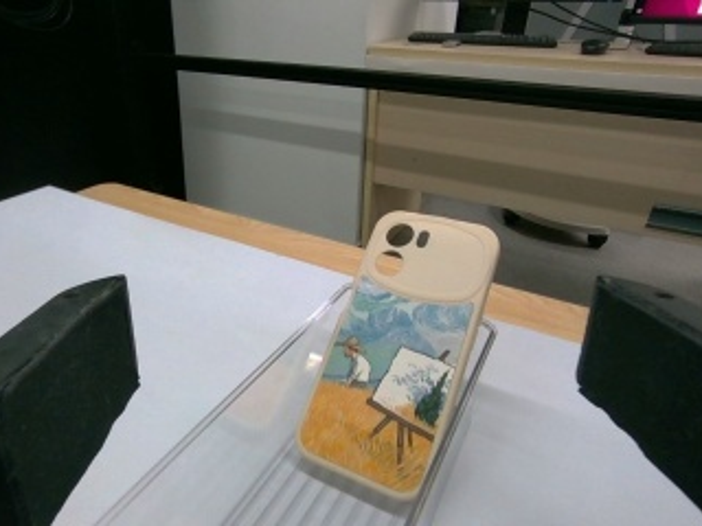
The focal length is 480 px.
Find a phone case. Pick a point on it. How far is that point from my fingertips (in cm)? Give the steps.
Where the fingertips would meet: pixel (350, 290), depth ≈ 11.2 cm
Phone case: pixel (395, 356), depth ≈ 27.6 cm
Forward = object depth - fingertip depth = 27.6 - 11.2 = 16.4 cm
Right of the fingertips ≈ 4.0 cm
Down from the fingertips ≈ 4.8 cm
Distance = sqrt(forward^2 + right^2 + down^2) = sqrt(16.4^2 + 4.0^2 + 4.8^2) = 17.5 cm
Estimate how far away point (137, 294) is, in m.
0.44
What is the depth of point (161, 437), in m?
0.30
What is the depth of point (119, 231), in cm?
56.2
